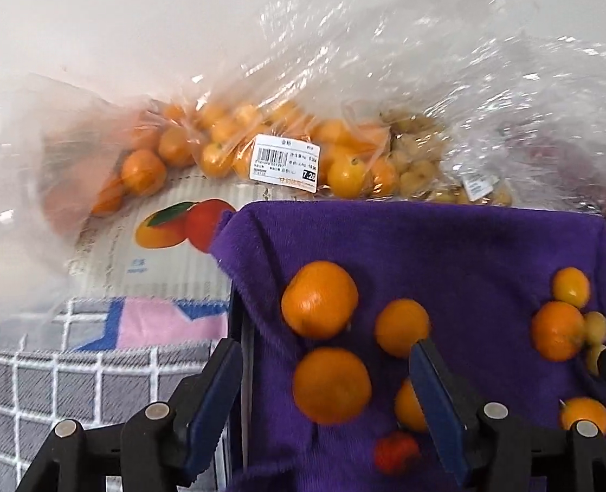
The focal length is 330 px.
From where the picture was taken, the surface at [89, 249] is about 23 centimeters away.
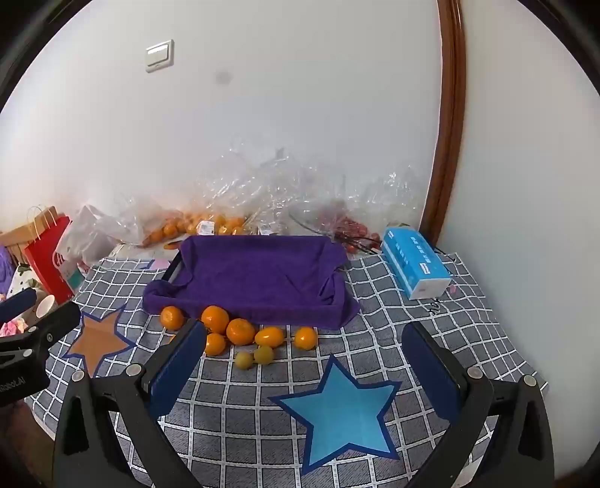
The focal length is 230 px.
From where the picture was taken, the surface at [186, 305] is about 34 centimeters away.
